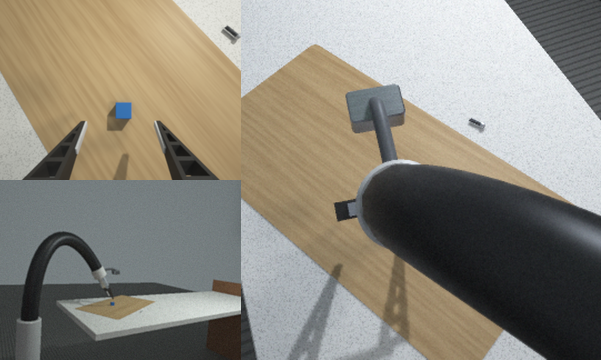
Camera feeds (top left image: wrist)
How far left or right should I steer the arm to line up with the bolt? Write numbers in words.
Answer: Right: sixteen centimetres
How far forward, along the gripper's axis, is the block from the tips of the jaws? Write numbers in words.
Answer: Three centimetres
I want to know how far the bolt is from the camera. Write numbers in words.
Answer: Nineteen centimetres
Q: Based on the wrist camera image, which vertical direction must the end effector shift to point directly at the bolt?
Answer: Up
